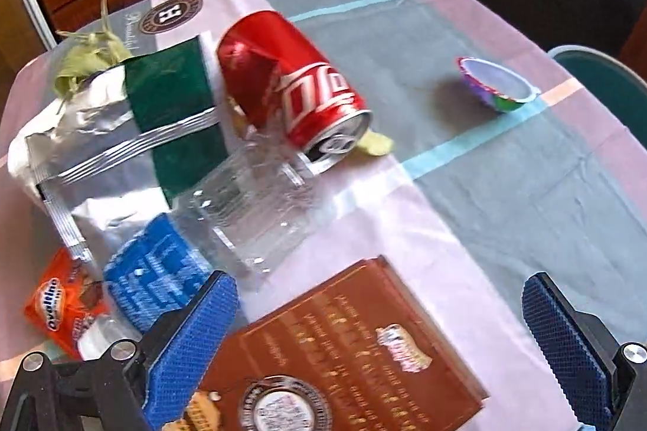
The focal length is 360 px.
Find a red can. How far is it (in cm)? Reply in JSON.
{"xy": [271, 69], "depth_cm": 18.1}
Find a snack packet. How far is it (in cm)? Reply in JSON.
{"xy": [81, 296], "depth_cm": 14.9}
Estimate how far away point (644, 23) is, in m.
0.595
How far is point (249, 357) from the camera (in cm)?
15.1
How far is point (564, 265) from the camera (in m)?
0.213
